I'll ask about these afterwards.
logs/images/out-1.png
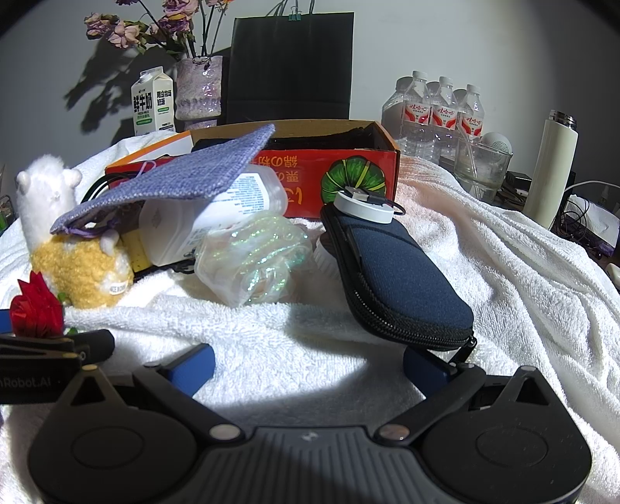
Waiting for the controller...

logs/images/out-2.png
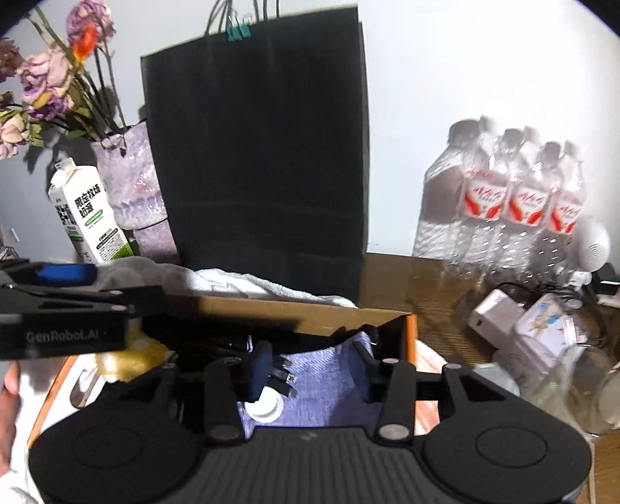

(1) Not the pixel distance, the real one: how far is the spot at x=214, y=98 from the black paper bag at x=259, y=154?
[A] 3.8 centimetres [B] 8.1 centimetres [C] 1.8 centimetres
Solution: [B]
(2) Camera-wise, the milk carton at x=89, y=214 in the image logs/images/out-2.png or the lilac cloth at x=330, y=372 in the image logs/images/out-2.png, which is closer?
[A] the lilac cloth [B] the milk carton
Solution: [A]
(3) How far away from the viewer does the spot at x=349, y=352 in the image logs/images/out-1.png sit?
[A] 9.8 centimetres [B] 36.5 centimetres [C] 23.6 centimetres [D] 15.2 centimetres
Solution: [D]
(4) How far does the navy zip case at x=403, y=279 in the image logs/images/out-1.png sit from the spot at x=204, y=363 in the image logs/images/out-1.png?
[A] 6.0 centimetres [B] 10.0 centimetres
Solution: [B]
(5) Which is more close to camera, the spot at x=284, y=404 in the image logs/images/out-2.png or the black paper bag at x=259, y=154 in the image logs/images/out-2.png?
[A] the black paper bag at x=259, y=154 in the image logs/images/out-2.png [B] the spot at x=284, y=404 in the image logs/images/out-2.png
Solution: [B]
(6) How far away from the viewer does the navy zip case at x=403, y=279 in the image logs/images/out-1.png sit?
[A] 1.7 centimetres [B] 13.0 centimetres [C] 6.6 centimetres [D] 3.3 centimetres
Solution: [B]
